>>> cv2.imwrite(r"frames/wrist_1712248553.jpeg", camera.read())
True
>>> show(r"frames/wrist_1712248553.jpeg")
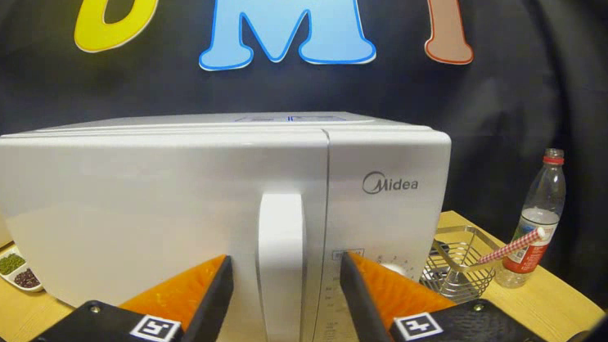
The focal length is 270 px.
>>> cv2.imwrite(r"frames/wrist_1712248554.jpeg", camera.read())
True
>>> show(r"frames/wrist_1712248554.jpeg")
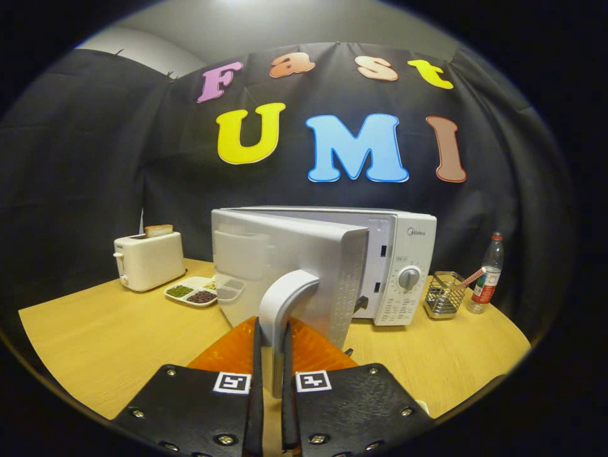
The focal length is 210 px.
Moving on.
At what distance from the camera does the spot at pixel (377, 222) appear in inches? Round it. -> 13 inches
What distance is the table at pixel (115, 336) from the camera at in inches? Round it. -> 8 inches
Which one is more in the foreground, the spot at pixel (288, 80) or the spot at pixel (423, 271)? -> the spot at pixel (423, 271)
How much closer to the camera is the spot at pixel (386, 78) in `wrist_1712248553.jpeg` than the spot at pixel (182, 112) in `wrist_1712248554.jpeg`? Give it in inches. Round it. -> 12 inches
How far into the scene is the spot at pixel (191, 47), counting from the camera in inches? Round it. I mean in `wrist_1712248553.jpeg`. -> 17 inches
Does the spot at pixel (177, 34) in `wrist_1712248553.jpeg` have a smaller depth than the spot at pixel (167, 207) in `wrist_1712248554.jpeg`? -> yes
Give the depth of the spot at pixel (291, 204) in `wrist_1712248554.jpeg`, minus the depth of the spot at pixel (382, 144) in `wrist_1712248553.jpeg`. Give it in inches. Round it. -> 23 inches
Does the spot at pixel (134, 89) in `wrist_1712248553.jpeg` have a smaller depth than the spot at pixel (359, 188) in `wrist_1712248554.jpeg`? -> yes
